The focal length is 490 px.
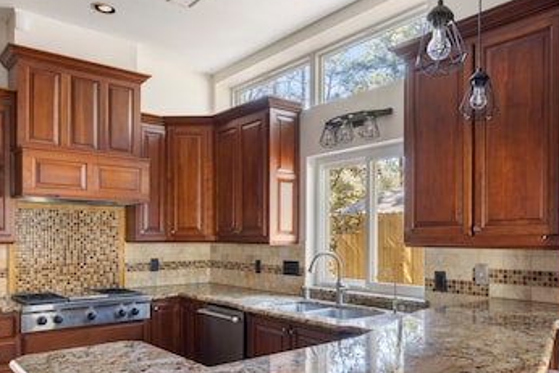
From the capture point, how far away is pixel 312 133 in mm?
4003

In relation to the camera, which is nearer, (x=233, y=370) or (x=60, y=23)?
(x=233, y=370)

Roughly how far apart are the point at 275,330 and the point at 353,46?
2.25 metres

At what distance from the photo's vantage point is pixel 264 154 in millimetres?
4006

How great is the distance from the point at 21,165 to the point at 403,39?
112 inches

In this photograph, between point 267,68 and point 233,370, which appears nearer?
point 233,370

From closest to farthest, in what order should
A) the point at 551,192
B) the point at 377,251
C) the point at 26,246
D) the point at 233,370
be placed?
the point at 233,370, the point at 551,192, the point at 377,251, the point at 26,246

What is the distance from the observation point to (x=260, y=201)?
3997 mm

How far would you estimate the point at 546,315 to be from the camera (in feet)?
6.68

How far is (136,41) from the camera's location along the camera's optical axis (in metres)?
4.54

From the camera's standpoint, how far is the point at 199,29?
4.23 metres

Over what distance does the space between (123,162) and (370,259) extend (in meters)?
2.11

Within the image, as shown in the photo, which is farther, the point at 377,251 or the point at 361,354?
the point at 377,251

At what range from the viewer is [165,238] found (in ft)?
14.8

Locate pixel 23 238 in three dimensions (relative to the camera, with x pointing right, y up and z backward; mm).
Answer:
(-2058, -432, -4123)

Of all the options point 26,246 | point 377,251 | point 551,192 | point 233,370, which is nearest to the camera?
point 233,370

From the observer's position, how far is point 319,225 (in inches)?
157

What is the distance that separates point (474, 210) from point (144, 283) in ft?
10.9

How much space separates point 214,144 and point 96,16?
1.37 metres

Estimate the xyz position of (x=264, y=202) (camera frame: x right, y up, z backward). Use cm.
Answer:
(-11, -14, -396)

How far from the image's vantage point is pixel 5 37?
414 centimetres

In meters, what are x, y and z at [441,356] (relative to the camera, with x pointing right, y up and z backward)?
(0.49, -0.51, -1.40)

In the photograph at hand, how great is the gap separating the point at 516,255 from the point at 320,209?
5.64 ft
